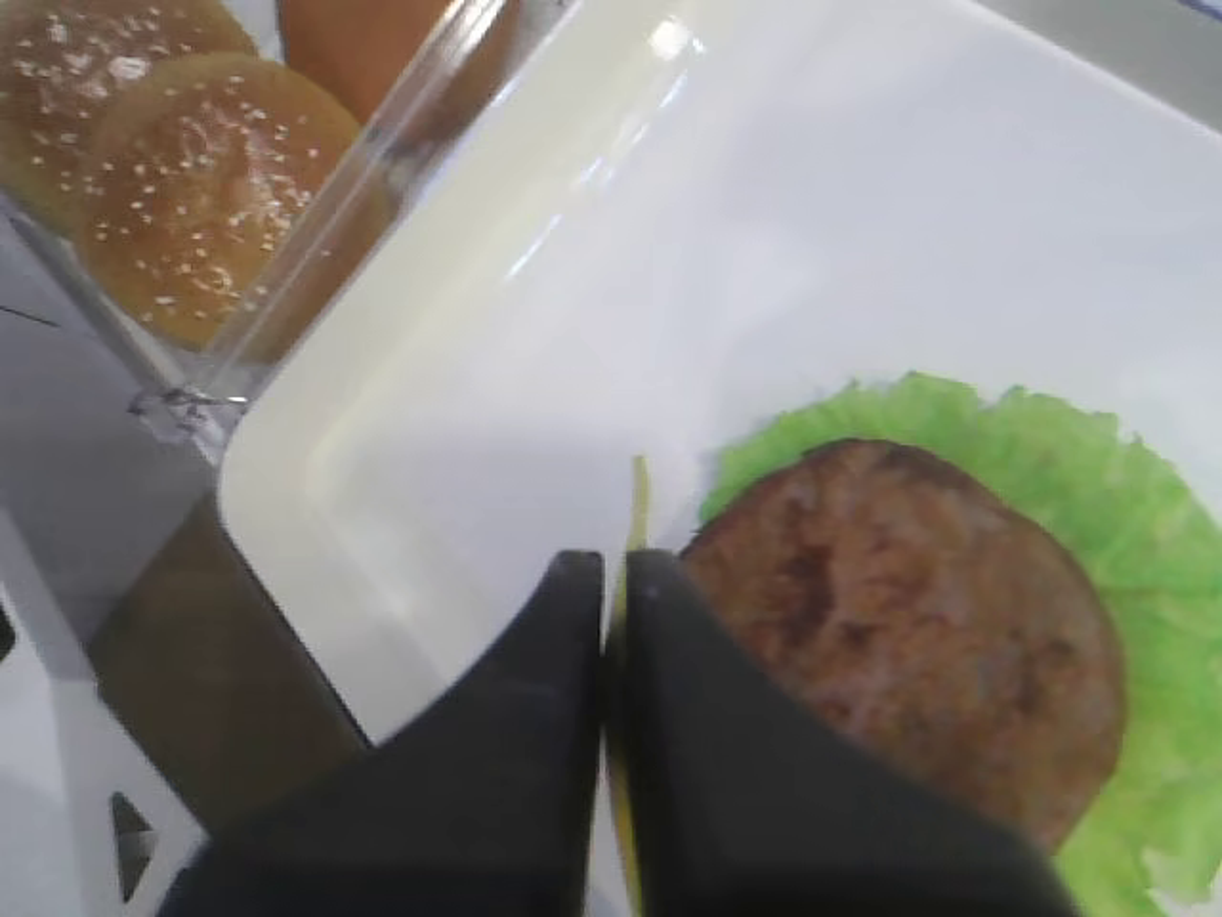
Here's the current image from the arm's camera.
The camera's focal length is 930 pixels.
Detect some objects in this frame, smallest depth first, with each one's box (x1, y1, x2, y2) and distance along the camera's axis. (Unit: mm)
1. brown burger patty: [684, 441, 1125, 850]; 177 mm
2. green lettuce leaf: [701, 374, 1222, 917]; 184 mm
3. white tray: [221, 0, 1222, 737]; 265 mm
4. sesame burger bun: [73, 53, 390, 355]; 269 mm
5. clear plastic container: [0, 0, 567, 458]; 273 mm
6. sesame burger bun: [279, 0, 521, 143]; 286 mm
7. sesame burger bun: [0, 0, 256, 235]; 290 mm

